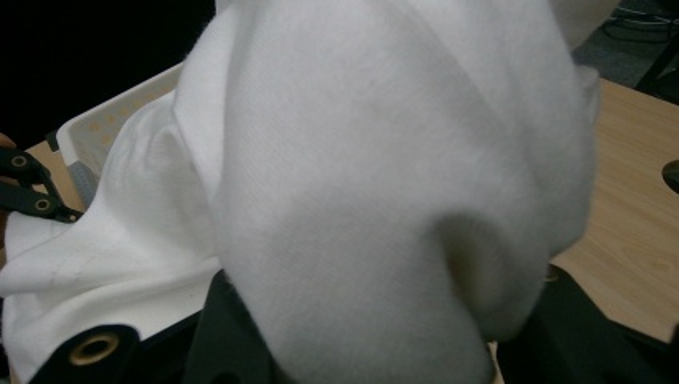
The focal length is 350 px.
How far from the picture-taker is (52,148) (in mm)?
439

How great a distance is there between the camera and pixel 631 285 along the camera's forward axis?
24.7 centimetres

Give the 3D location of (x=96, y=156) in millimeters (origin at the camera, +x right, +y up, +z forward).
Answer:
(-237, 35, 339)

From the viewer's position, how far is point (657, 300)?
0.785 ft

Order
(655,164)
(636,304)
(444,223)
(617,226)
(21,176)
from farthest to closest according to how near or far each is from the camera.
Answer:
(655,164), (617,226), (636,304), (21,176), (444,223)

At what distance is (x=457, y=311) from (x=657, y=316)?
26.9 cm

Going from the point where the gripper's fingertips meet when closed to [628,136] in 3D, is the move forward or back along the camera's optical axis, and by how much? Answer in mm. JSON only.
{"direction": "forward", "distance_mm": 217}

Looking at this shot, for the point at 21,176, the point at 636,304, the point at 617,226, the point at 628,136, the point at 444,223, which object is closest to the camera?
the point at 444,223

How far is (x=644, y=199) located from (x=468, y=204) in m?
0.329

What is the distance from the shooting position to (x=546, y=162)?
66mm

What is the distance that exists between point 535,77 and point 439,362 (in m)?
0.055

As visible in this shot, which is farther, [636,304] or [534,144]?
[636,304]

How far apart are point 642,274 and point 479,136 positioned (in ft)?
0.931

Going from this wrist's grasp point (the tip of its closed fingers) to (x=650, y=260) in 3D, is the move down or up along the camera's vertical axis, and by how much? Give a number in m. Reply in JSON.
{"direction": "down", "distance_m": 0.044}

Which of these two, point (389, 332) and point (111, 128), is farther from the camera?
point (111, 128)

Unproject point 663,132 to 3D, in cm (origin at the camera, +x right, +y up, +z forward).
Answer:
(30.7, 5.6, 32.7)

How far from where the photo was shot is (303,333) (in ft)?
0.192

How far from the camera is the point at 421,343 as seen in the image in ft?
0.187

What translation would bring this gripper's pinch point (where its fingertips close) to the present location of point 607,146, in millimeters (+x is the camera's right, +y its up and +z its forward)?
(245, 49, 213)

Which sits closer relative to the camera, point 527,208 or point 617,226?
point 527,208

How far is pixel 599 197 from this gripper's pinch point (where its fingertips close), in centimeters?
28.0

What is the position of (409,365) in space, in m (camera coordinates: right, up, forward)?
(0.012, -0.029, 0.058)

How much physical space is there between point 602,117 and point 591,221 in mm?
134

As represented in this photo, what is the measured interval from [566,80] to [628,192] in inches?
11.94

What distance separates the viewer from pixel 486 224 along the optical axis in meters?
0.055

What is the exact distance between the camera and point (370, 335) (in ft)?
0.187

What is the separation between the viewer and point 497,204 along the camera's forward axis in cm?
5.6
